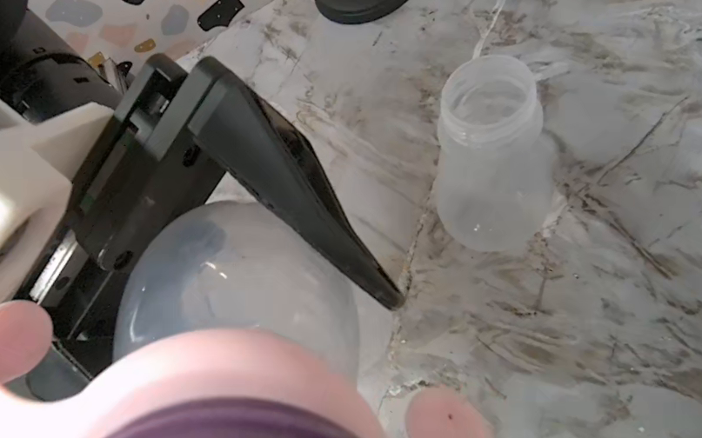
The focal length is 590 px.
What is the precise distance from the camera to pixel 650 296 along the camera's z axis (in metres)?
0.439

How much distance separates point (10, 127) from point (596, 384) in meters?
0.392

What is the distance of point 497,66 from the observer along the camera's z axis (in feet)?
1.251

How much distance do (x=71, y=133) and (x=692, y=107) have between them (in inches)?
18.50

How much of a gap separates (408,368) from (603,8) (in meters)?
0.331

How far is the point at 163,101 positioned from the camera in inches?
7.21

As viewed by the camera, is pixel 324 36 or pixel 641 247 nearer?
pixel 641 247

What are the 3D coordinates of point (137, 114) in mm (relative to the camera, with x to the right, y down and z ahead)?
(-69, -31, 180)

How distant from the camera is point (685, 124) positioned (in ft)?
1.619

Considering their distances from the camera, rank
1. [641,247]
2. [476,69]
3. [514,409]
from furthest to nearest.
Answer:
[641,247] → [514,409] → [476,69]

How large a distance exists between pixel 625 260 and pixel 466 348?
12.1 cm

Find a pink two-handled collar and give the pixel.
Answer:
(133, 394)

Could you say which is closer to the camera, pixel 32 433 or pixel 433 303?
pixel 32 433

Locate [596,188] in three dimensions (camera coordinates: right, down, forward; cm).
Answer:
(17.4, -1.8, 48.4)

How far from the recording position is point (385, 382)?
1.459 ft

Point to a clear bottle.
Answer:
(490, 160)

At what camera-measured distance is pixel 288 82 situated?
611 mm

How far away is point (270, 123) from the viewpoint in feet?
0.589

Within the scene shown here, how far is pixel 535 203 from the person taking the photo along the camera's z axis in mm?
440
